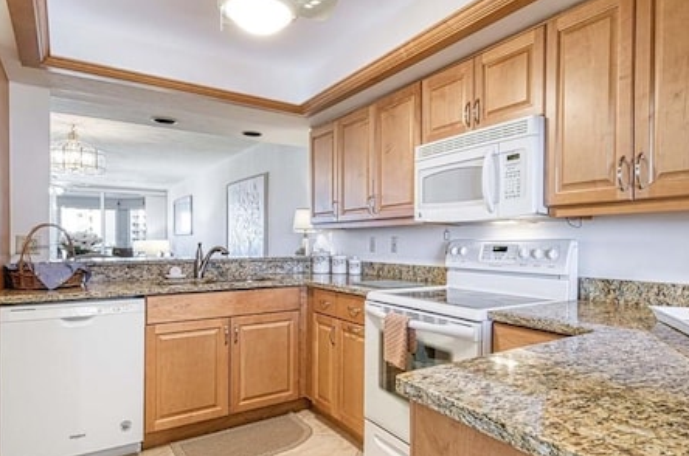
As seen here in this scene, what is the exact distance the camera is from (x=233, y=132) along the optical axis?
4.06 metres

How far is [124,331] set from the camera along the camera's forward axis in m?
2.53

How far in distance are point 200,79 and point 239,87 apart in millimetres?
256

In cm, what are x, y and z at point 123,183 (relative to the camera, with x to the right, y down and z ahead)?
(-450, -91, 969)

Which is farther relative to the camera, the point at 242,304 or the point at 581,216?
the point at 242,304

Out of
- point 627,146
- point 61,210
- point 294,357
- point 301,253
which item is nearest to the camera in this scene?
point 627,146

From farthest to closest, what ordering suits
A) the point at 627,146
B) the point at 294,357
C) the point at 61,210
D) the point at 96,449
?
the point at 61,210
the point at 294,357
the point at 96,449
the point at 627,146

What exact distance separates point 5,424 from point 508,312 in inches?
93.0

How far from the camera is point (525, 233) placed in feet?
7.65

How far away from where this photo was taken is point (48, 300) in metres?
2.33

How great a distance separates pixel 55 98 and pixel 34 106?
34 centimetres

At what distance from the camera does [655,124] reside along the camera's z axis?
1.52 m

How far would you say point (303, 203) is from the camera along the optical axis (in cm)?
515

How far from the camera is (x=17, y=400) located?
2295 millimetres

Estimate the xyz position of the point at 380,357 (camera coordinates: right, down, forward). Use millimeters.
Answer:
(187, 642, 2277)

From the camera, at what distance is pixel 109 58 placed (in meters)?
2.70

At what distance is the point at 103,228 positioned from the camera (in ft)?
32.9

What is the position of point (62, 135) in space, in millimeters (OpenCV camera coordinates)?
(-3552, -1173, 6044)

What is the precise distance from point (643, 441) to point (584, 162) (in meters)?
1.37

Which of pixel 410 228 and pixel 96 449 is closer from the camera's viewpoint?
pixel 96 449

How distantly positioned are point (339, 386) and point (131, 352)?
1.16 metres

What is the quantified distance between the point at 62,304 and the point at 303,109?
191 centimetres

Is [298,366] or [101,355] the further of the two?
[298,366]
